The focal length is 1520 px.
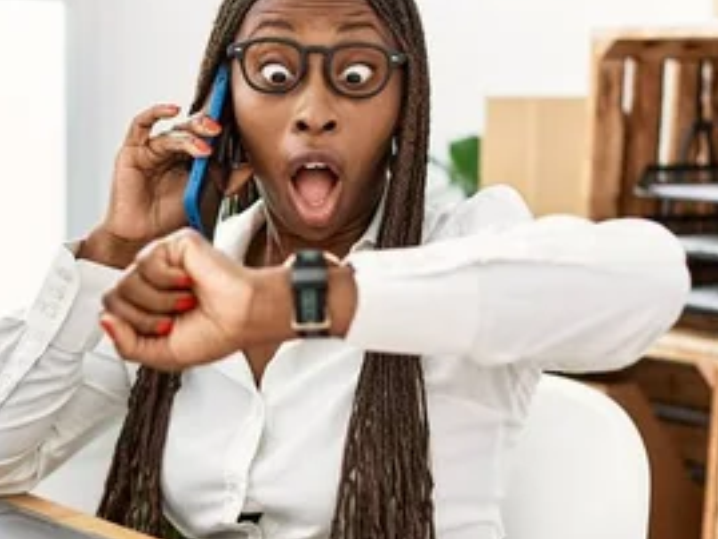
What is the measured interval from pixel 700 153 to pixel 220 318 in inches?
52.6

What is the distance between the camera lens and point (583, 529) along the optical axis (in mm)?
1284

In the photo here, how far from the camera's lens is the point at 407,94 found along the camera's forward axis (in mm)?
1337

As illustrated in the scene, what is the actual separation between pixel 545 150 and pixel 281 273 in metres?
1.18

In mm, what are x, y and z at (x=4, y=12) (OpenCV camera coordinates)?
(-711, -517, 3046)

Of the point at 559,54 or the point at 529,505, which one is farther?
the point at 559,54

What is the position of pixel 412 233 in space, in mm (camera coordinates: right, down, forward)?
(47, -31, 1364)

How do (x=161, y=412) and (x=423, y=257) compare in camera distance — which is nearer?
(x=423, y=257)

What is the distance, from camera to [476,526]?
4.29 ft

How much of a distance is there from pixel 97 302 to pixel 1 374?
0.11m

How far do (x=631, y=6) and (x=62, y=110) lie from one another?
1.34 metres

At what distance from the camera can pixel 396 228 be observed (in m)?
1.35

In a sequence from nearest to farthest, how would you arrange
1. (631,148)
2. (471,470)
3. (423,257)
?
(423,257) → (471,470) → (631,148)

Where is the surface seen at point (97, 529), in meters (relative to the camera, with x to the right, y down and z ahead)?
(-0.22, 0.22, 1.25)

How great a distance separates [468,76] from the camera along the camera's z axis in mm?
2501

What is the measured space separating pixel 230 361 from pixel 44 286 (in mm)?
189

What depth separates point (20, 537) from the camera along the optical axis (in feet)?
3.92

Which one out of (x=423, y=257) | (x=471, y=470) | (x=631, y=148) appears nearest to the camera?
(x=423, y=257)

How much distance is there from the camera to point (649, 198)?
2140 mm

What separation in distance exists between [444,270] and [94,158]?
7.32ft

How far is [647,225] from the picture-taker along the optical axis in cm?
122

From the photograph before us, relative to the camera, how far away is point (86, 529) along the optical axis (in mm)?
1249

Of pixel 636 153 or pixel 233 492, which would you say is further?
pixel 636 153
